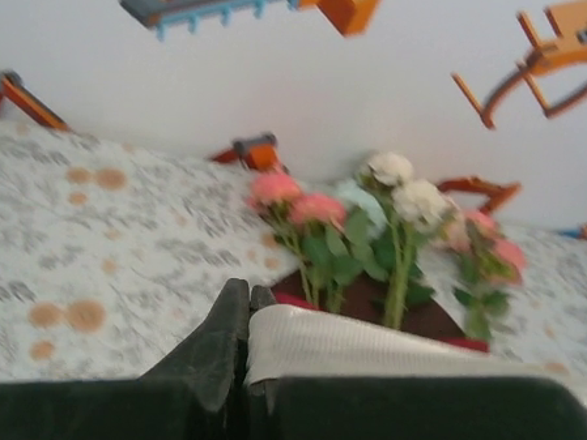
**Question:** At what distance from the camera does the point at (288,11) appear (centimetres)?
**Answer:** 60.3 cm

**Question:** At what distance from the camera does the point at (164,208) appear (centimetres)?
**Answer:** 64.9 cm

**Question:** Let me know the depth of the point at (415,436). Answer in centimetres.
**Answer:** 3.2 cm

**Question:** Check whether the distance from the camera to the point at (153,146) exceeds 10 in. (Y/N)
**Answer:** Y

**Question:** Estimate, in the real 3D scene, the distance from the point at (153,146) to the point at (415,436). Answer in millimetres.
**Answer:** 733 mm

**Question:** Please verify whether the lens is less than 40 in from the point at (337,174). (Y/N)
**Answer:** Y

